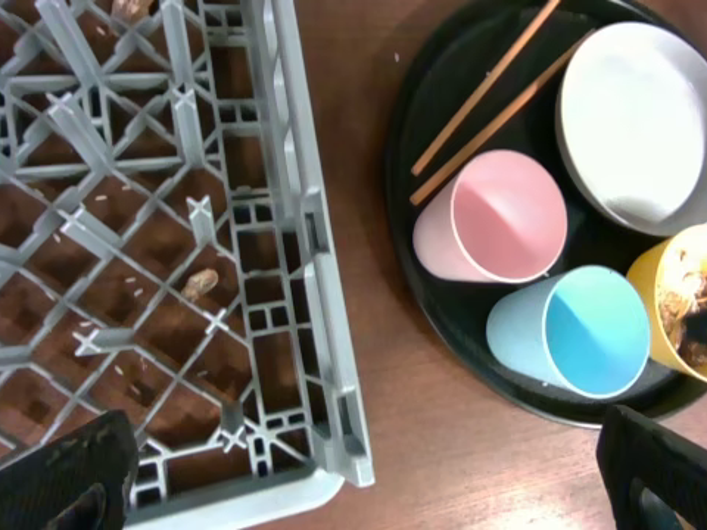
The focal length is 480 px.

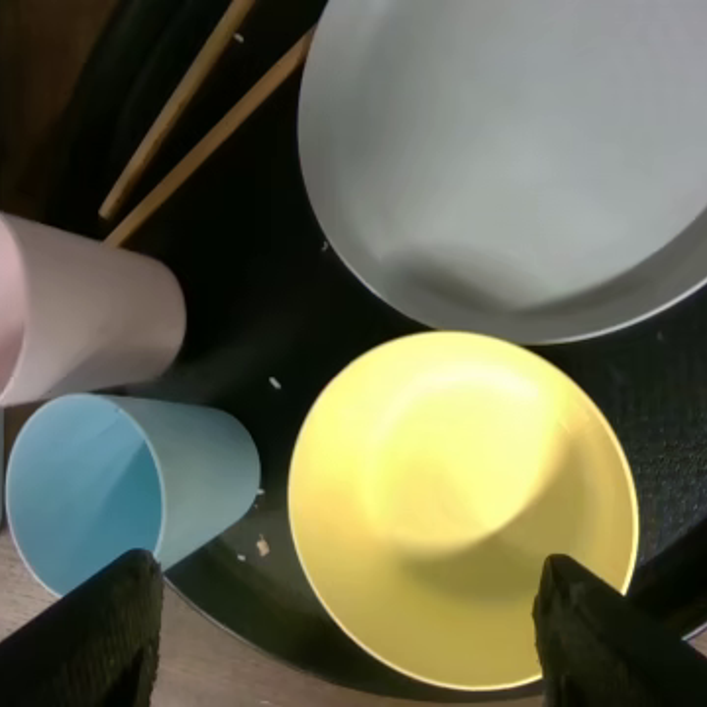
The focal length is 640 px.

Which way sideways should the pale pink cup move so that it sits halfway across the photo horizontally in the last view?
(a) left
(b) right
b
